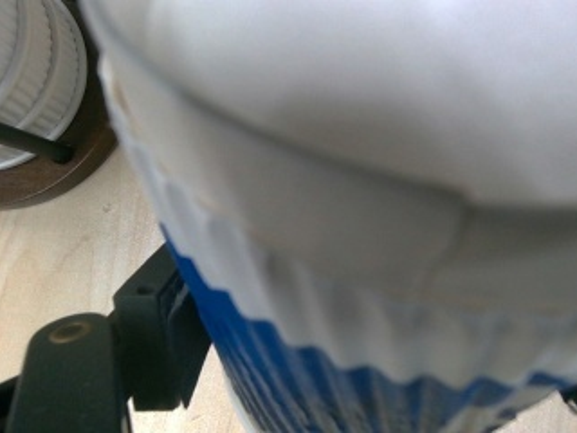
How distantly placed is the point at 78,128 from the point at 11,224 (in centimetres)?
4.9

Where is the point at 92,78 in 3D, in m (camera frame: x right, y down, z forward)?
(-0.076, -0.054, 0.159)

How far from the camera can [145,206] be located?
166 millimetres

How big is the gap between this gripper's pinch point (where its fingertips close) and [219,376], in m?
0.088

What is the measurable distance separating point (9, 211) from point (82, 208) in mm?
28

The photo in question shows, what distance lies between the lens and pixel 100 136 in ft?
0.522

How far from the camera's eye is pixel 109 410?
51mm

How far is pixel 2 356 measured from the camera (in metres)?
0.163

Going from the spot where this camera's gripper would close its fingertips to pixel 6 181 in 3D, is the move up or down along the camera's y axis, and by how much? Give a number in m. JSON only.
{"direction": "up", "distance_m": 0.021}

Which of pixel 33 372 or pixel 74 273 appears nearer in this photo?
pixel 33 372

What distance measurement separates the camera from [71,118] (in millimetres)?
155

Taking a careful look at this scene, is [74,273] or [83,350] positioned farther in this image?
[74,273]

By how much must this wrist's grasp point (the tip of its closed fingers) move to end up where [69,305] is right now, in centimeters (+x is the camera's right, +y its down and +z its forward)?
(-10.7, 2.8, 5.2)

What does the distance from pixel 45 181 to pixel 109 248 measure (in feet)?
0.111

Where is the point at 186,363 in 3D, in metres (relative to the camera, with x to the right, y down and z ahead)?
(-0.019, 0.027, 0.074)

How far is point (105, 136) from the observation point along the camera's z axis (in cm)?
16.1

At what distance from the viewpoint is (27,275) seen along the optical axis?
0.165 m

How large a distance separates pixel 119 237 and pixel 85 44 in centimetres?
7.5

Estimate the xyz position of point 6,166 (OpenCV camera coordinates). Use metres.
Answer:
(-0.105, -0.019, 0.155)

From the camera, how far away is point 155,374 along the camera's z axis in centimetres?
6.9

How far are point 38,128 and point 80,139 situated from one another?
16mm

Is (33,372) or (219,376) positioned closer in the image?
(33,372)

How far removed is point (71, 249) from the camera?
0.165 metres

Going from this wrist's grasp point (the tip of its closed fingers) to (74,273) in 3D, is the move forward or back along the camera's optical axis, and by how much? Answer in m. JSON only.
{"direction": "forward", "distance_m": 0.052}

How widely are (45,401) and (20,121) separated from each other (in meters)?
0.114
